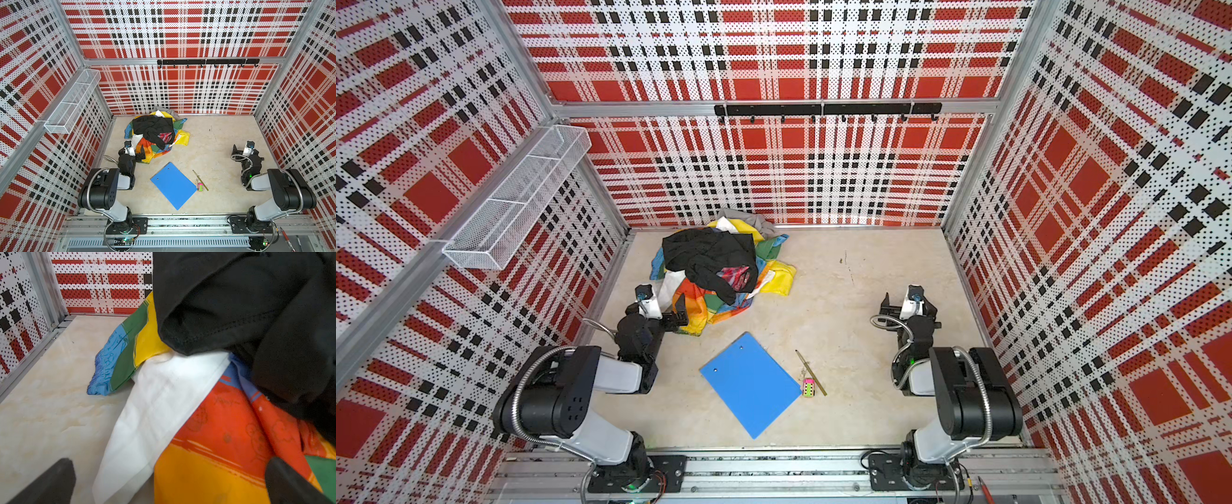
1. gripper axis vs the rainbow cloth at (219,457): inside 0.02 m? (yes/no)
no
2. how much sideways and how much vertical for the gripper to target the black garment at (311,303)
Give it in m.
right 0.070 m, up 0.066 m
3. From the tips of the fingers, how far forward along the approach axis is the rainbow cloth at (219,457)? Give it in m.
about 0.032 m
